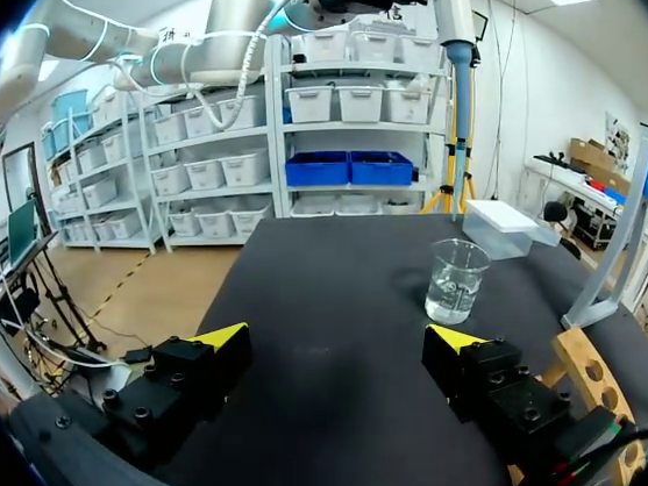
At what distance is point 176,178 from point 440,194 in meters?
1.984

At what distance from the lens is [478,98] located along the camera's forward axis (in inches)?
65.29

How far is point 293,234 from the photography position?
0.476 m

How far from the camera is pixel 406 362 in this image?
21.2 centimetres

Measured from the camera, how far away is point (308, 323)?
270mm

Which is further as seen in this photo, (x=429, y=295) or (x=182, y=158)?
(x=182, y=158)

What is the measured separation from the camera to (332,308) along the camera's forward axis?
290 millimetres

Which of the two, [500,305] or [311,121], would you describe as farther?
[311,121]

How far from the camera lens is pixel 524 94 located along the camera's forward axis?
1541mm

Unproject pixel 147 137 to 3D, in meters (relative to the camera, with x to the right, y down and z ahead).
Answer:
(-1.522, -0.882, 1.546)

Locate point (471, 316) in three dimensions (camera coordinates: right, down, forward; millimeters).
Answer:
(179, 91, 251)

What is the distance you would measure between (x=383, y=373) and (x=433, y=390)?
5.1 centimetres

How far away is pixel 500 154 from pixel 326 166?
1.850m

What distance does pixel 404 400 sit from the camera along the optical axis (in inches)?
6.88

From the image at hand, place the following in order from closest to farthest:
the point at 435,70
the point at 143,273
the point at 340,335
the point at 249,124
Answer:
the point at 340,335 < the point at 435,70 < the point at 249,124 < the point at 143,273

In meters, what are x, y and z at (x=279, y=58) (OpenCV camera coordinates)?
(-0.308, -1.192, 1.248)

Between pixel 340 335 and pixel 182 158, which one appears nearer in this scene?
pixel 340 335

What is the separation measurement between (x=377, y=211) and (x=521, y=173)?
1.789 m

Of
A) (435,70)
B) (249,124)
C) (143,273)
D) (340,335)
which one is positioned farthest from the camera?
(143,273)

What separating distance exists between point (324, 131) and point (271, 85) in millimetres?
731

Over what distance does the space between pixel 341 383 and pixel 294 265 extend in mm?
212

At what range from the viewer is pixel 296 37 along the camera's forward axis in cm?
151.0

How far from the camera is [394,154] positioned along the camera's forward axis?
192.3cm
